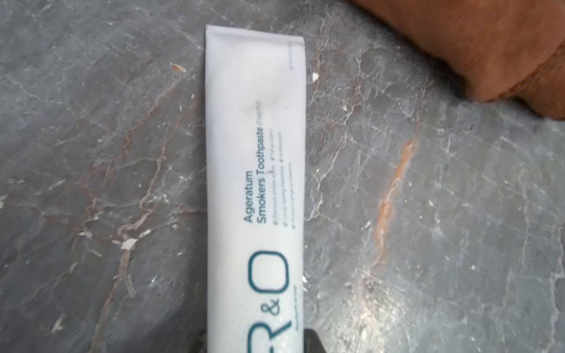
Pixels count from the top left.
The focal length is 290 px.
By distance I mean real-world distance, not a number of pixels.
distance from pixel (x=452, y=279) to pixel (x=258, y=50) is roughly thirteen centimetres
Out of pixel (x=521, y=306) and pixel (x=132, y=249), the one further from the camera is pixel (x=521, y=306).
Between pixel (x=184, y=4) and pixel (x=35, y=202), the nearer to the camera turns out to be pixel (x=35, y=202).
